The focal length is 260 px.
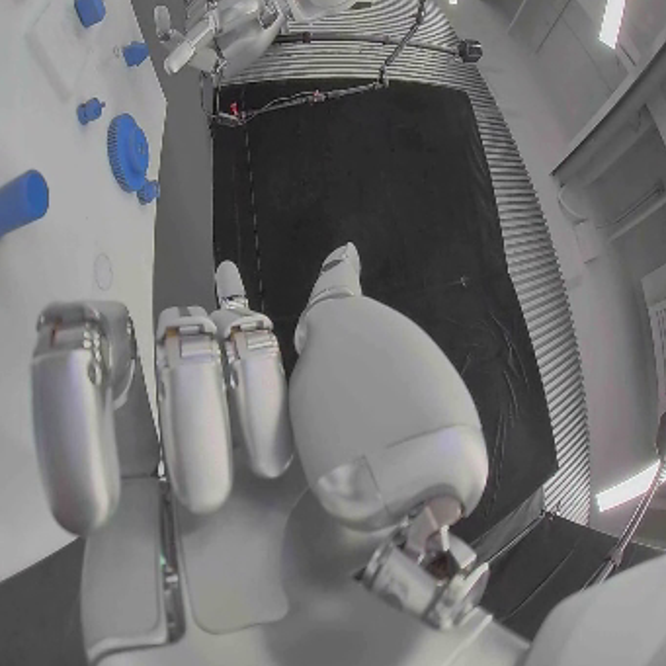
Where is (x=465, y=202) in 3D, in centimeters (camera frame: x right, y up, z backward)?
(63.8, 47.0, -109.6)

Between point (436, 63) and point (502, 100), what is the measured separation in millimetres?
622

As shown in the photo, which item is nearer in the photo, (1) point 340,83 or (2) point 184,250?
(2) point 184,250

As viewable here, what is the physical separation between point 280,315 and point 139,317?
681 mm

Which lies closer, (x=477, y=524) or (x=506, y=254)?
(x=477, y=524)

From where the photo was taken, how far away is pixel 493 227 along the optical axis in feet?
3.721

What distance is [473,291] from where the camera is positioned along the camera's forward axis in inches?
42.36

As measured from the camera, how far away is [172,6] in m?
0.248

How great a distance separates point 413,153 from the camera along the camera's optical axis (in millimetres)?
1034

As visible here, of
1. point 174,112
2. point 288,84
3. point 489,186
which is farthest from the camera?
point 489,186

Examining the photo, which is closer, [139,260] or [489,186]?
[139,260]

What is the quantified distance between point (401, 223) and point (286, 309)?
0.538 m

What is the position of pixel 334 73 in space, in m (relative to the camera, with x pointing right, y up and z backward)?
(0.029, 0.924, -0.941)

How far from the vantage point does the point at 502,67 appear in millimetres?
1471

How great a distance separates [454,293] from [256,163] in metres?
0.909

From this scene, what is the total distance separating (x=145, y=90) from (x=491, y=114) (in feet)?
6.107

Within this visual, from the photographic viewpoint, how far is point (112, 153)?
5.93 inches

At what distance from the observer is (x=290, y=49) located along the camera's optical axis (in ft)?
2.961

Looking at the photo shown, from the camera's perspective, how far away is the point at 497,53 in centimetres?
149.9

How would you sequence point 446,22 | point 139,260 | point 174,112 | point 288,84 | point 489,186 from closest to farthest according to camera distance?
point 139,260
point 174,112
point 288,84
point 489,186
point 446,22

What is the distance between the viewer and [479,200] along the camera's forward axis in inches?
44.07

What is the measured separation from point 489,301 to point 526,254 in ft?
1.468

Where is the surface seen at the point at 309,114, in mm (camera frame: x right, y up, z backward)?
(-87, 728, -936)
